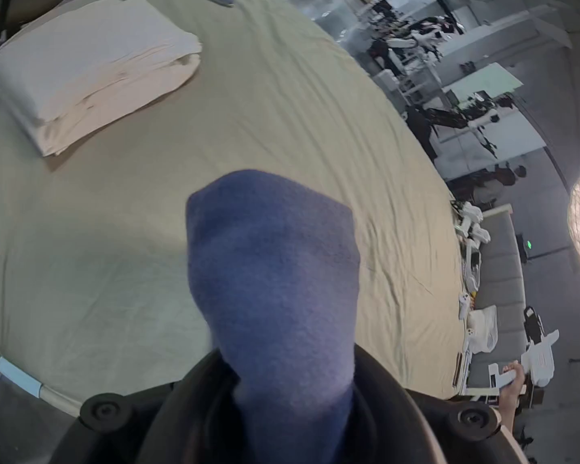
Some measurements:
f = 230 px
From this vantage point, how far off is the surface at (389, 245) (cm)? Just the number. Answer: 48.7
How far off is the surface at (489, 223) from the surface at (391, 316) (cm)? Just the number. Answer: 136.4
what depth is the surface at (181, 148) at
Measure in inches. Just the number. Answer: 9.6
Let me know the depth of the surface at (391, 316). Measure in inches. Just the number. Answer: 17.1
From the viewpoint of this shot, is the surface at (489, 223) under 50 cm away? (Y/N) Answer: N
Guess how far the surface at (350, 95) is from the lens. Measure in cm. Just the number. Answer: 58.7
